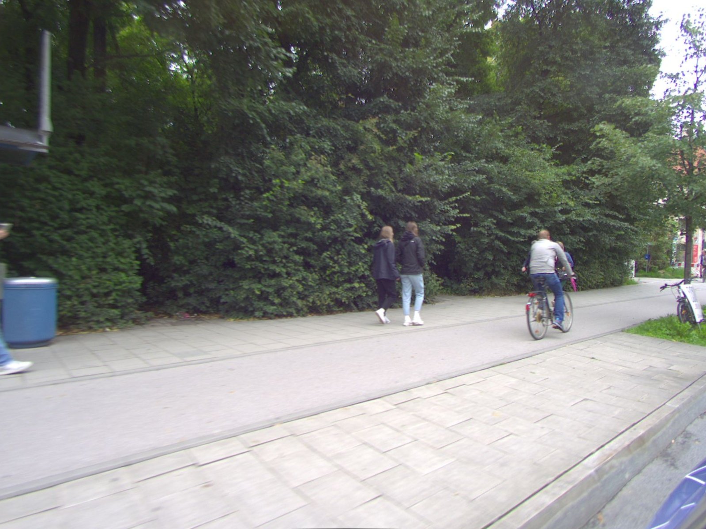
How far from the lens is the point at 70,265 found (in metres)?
6.60

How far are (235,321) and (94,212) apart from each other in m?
2.85

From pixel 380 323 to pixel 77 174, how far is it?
218 inches

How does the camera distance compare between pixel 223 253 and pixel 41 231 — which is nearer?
pixel 41 231

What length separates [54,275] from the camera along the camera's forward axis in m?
6.50

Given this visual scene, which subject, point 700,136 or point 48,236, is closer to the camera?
point 48,236

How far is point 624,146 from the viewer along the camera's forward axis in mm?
8166

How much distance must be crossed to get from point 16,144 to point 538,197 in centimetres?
1332

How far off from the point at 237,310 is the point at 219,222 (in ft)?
5.63

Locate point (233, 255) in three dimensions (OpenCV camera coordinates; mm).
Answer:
(-2243, -162, 8195)

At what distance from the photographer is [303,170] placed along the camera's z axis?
316 inches

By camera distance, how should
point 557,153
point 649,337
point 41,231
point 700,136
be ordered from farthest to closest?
point 557,153 → point 700,136 → point 649,337 → point 41,231

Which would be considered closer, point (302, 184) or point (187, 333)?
point (187, 333)

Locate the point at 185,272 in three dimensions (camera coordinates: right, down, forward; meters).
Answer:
(-3.30, 0.15, 8.59)

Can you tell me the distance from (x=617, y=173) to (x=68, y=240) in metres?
9.69

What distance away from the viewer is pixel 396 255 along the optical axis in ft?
25.0

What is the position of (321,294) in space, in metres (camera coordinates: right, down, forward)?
(-0.65, 0.58, 8.80)

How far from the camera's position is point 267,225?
28.2ft

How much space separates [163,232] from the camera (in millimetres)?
8605

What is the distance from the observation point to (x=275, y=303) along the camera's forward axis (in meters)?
8.48

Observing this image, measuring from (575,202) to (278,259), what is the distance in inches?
419

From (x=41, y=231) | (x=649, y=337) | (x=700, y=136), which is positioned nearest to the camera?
(x=41, y=231)

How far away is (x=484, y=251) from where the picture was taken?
44.4 ft
